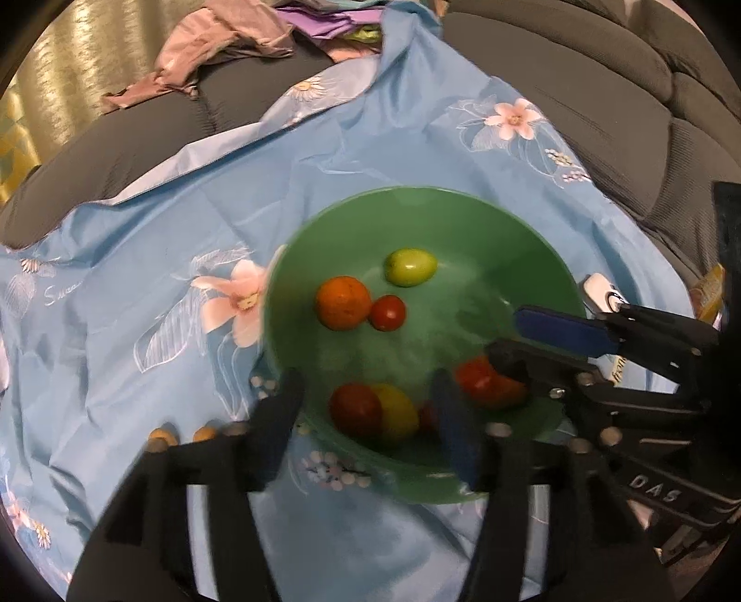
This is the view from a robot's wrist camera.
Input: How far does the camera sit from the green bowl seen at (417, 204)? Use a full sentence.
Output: The green bowl seen at (417, 204) appears at a camera distance of 22.1 centimetres.
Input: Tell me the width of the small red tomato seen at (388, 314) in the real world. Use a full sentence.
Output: Side to side, the width of the small red tomato seen at (388, 314) is about 2.8 centimetres.
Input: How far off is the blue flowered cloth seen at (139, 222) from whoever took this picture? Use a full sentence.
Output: The range from the camera to the blue flowered cloth seen at (139, 222) is 32.6 centimetres.
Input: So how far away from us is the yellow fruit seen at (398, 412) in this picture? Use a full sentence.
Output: The distance between the lens and the yellow fruit seen at (398, 412) is 16.1 centimetres.
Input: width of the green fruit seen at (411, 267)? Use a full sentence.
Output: The width across the green fruit seen at (411, 267) works out to 3.3 centimetres.
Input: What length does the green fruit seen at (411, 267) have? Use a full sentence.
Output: Physically, the green fruit seen at (411, 267) is about 4.6 centimetres in length.
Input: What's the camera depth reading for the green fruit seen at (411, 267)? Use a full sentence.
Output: In this image, the depth of the green fruit seen at (411, 267) is roughly 23.3 centimetres.
